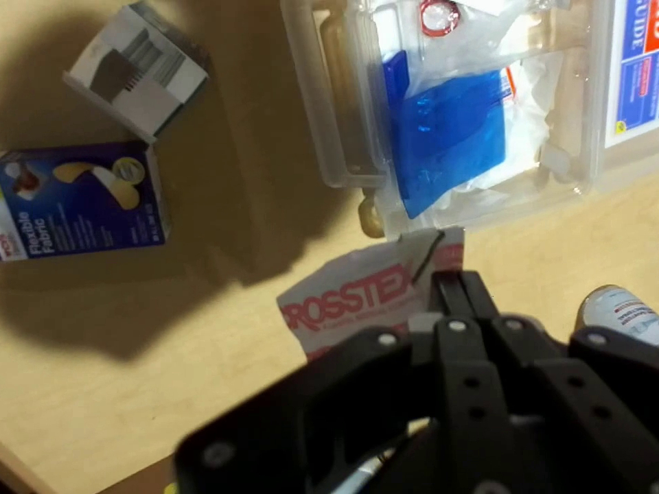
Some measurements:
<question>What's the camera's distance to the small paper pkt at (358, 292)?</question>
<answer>0.178 m</answer>
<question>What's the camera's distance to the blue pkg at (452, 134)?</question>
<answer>0.376 m</answer>
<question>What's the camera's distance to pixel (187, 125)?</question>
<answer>0.370 m</answer>
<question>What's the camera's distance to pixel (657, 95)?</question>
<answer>0.412 m</answer>
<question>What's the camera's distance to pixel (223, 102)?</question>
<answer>0.369 m</answer>
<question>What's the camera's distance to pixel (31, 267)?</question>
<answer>0.404 m</answer>
